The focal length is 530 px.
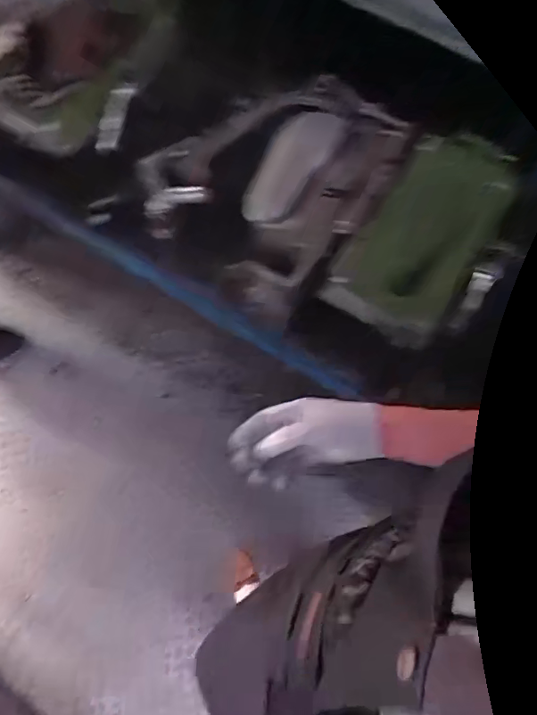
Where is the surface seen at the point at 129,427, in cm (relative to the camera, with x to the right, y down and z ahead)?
(-38.9, 19.6, 148.1)

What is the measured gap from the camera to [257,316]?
864 millimetres

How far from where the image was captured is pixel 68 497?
1.397 m

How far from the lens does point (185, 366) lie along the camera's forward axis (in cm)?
154.3

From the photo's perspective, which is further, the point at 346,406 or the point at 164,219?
the point at 164,219

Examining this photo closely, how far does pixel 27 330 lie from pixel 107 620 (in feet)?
2.683

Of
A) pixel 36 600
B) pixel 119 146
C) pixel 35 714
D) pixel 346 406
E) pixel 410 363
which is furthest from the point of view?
pixel 36 600

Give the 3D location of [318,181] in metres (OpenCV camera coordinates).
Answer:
(0.078, -0.272, 0.816)

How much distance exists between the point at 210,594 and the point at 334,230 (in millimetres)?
984

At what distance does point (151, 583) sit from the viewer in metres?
1.339

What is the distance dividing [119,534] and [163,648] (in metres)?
0.296

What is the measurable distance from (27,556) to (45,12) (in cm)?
124.7

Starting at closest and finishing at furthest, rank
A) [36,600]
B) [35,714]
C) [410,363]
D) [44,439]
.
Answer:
[410,363] < [35,714] < [36,600] < [44,439]

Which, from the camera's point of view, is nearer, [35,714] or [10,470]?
[35,714]

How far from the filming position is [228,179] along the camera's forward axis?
3.006 feet

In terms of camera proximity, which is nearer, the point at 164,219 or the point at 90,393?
the point at 164,219

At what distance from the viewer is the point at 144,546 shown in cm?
137.8

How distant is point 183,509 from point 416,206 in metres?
0.981

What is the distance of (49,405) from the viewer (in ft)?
4.787

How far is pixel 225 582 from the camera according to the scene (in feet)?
4.405

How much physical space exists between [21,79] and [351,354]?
0.695m

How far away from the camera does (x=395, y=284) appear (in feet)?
2.526

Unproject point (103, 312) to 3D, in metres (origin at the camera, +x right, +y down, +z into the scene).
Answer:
(-0.505, -0.138, 1.622)
